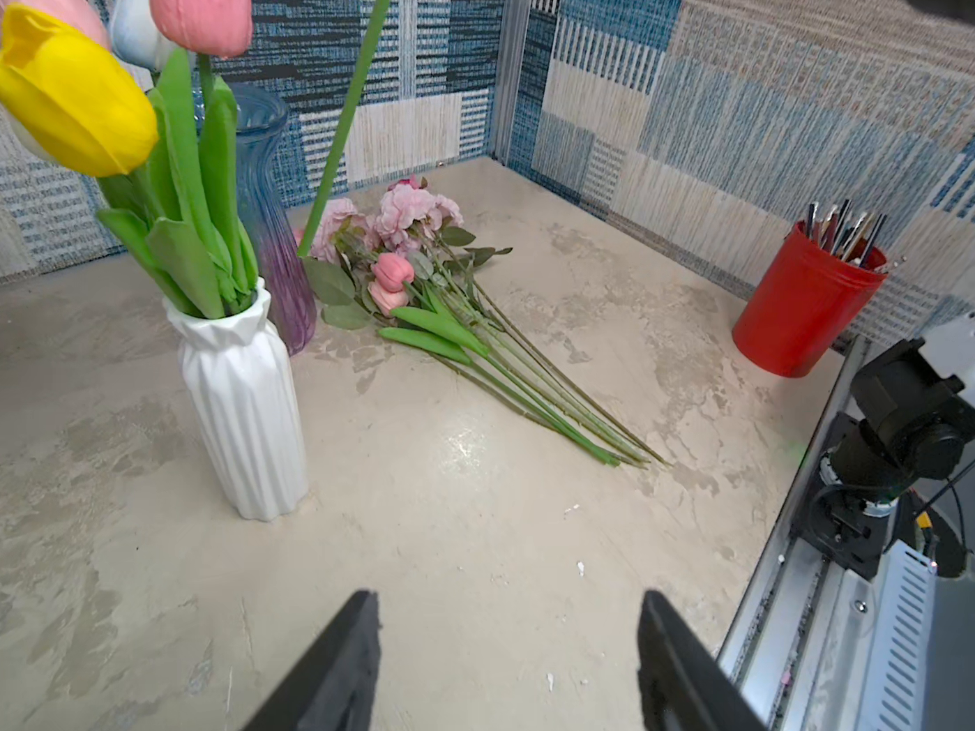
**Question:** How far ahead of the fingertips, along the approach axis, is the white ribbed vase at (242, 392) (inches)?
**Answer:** 6.8 in

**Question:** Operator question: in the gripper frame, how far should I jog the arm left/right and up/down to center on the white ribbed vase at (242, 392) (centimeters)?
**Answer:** 15.8 cm left and 5.7 cm down

